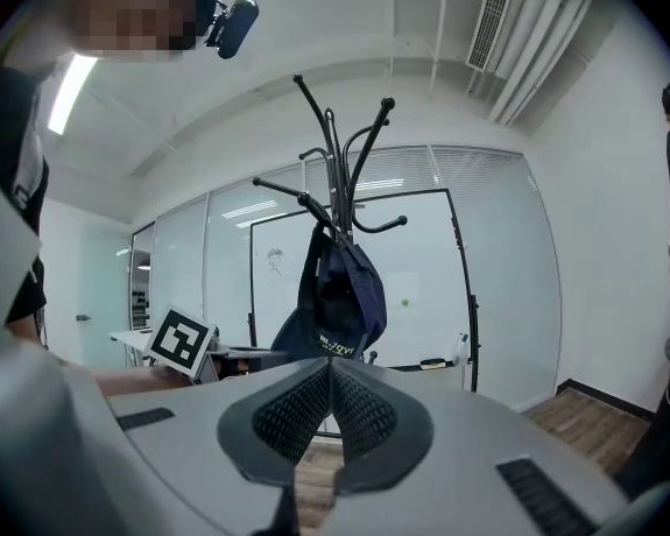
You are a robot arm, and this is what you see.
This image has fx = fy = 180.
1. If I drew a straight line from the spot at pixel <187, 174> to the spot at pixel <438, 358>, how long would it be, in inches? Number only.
130.8
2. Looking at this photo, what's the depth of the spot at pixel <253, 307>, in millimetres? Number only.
1009
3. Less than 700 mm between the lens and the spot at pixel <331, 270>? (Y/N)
Y
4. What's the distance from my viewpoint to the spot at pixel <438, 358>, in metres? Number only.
0.739
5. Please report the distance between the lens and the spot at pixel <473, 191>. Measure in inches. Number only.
49.4
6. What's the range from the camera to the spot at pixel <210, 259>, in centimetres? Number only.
157.2
